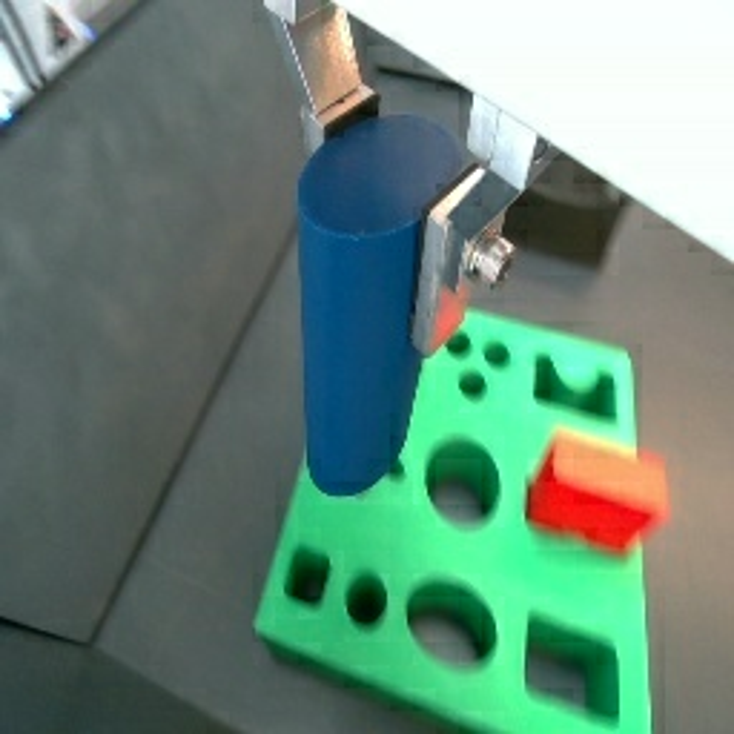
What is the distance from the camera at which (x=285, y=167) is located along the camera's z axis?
511 millimetres

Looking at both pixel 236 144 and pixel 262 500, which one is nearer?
pixel 262 500

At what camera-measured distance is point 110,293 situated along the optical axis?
361mm

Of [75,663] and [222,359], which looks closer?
[75,663]

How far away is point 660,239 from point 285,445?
0.440 metres

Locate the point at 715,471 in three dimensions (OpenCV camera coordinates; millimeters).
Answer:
(295, 63, 367)

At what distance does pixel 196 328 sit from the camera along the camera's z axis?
411mm

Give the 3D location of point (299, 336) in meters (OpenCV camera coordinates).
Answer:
(-0.059, -0.025, 0.456)

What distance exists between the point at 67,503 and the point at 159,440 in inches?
2.92

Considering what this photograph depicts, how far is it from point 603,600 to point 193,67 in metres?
0.489

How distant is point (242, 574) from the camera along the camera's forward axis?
0.342 meters

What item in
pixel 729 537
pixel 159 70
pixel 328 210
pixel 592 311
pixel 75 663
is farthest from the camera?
pixel 592 311

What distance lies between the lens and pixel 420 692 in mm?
259

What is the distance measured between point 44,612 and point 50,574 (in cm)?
1.8

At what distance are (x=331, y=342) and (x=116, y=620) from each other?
0.965ft

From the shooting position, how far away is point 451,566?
29.0 cm

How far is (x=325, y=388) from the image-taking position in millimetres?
154

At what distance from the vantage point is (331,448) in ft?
0.566

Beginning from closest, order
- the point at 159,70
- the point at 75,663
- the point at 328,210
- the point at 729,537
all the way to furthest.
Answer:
the point at 328,210 → the point at 75,663 → the point at 729,537 → the point at 159,70

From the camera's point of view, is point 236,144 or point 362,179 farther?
point 236,144

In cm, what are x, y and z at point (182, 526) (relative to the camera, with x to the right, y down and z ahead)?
(-14.2, 9.4, 36.1)

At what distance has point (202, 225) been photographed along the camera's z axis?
1.402 feet

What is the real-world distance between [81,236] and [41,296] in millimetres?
49
